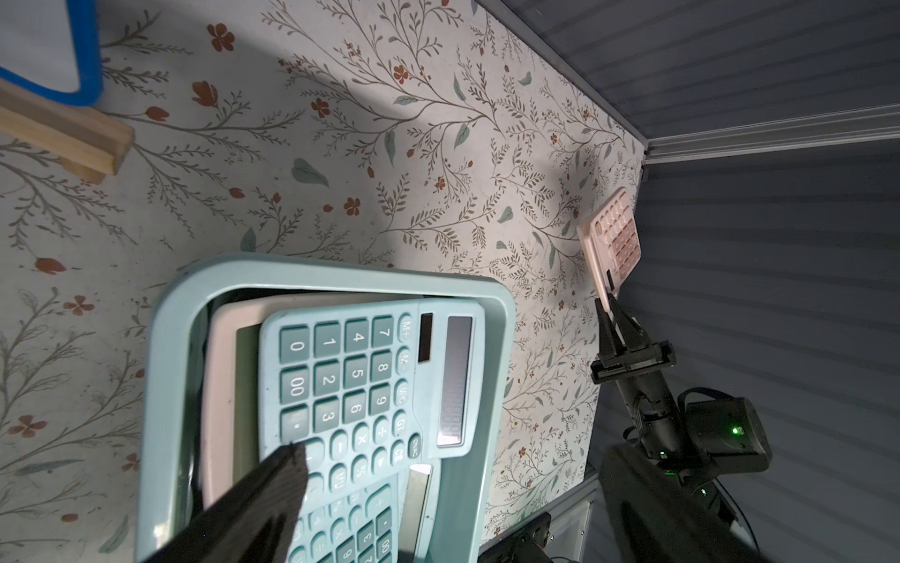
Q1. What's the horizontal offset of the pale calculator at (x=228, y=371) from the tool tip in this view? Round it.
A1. Left: 11 cm.

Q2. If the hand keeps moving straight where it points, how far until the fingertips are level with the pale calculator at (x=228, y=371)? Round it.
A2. 5 cm.

